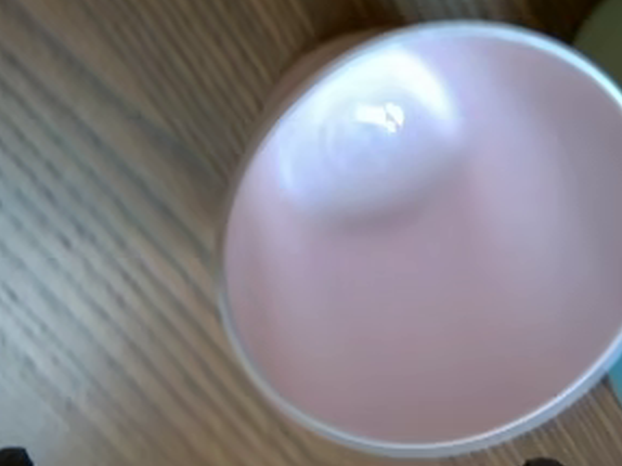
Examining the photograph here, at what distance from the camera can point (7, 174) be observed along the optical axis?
190mm

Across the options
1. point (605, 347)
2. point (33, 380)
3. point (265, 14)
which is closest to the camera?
point (605, 347)

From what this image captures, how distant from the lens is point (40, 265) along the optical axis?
20.1 centimetres

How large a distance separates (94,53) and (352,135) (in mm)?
71

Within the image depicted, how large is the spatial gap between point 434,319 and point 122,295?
0.327ft

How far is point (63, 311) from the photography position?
0.679ft

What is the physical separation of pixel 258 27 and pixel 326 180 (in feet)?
0.147

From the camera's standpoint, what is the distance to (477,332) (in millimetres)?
140

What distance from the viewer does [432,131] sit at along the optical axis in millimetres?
191

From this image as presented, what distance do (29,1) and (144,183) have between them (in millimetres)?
55

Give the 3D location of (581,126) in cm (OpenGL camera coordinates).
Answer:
(4.5, 1.8, -11.9)

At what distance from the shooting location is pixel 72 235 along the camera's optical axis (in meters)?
0.198

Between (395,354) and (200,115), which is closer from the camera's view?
(395,354)

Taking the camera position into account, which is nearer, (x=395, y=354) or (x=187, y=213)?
(x=395, y=354)

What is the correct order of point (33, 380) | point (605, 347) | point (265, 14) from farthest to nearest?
point (33, 380) > point (265, 14) > point (605, 347)

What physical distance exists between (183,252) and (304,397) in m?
0.089

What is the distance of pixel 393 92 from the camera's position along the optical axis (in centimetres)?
18.7

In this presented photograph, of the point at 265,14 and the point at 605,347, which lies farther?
the point at 265,14

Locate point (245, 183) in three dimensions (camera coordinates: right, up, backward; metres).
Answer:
(-0.010, 0.008, -0.109)

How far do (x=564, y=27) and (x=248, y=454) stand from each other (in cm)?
16.1

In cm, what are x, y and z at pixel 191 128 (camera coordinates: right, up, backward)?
(-3.3, 2.8, -19.0)

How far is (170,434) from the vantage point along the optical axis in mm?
226

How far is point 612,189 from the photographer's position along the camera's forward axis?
0.398 ft
